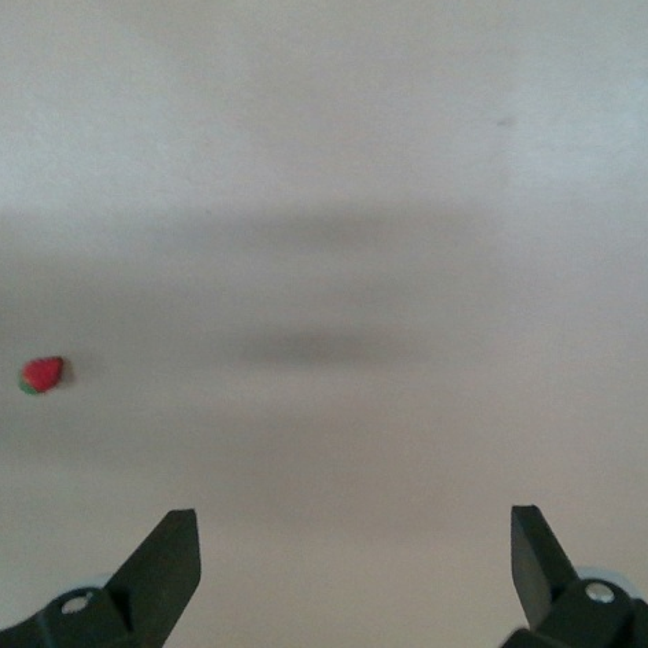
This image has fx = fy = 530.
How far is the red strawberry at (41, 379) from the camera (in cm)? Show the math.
Real size ≈ 3.3 cm
Endpoints: (41, 359), (41, 393)
Size in the image = 393 - 359 = 34 px
Distance = focal length * real size / size in the image = 530 * 3.3 / 34 = 51.4 cm
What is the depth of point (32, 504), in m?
0.56
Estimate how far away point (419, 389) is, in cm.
46.5
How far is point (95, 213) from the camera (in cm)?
46.6
